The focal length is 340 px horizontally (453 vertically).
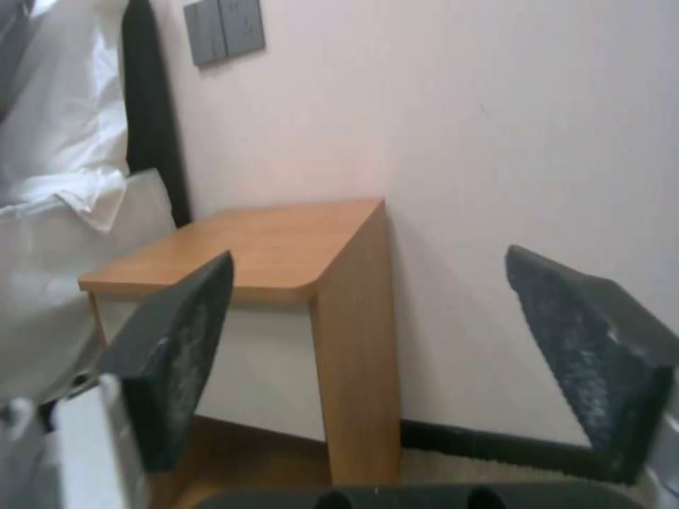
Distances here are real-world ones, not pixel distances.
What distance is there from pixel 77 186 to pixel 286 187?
0.365 meters

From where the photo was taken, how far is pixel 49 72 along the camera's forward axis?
1.971 feet

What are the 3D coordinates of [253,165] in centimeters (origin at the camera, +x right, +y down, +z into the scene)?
(-18.1, -14.4, 73.8)

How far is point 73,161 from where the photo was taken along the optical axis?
60.6 centimetres

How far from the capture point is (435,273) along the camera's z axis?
0.683m

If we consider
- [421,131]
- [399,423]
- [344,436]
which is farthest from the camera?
[399,423]

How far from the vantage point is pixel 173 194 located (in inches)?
31.09

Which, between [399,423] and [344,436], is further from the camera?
[399,423]

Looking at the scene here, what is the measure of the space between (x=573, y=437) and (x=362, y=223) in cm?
55.5

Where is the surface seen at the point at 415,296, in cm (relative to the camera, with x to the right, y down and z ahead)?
(16.0, 6.5, 71.0)

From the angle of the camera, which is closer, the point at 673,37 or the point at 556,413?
the point at 673,37

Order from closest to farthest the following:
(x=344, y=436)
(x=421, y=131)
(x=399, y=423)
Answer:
(x=344, y=436), (x=421, y=131), (x=399, y=423)

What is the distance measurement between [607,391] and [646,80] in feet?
2.016

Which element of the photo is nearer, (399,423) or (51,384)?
(51,384)

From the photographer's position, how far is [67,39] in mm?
595

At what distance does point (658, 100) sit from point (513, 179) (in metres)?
0.207

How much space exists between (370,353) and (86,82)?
0.623m

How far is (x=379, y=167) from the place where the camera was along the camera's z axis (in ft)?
2.162

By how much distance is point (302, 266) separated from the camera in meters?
0.424

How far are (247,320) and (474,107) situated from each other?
17.82 inches

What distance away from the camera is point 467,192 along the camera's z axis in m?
0.623

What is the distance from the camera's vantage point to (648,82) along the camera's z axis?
499 millimetres

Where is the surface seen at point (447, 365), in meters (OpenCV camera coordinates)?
(0.234, 0.177, 0.730)
